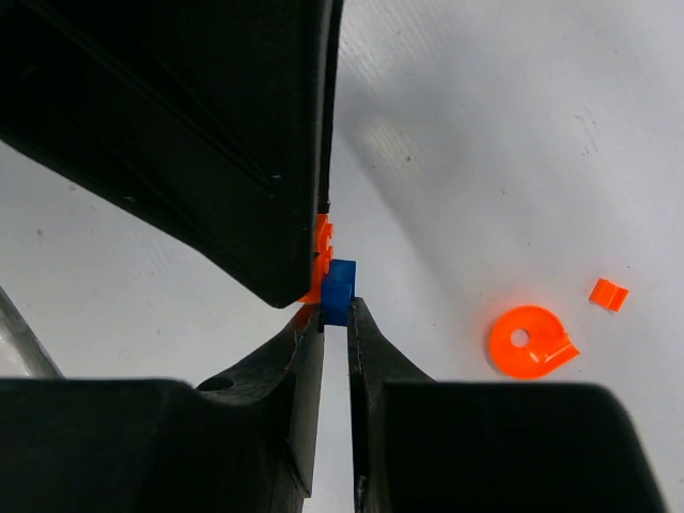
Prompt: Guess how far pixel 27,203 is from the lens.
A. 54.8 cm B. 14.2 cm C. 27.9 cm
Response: C

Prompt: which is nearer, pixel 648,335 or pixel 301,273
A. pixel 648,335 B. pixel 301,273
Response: B

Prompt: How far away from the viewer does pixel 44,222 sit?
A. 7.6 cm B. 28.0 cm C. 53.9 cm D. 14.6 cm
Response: B

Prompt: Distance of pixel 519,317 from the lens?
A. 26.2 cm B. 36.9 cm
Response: A

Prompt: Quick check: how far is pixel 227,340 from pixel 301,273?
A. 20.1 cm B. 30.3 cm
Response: A

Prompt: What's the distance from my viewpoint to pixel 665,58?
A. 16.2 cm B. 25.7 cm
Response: B

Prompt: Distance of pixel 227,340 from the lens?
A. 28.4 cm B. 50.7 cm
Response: A

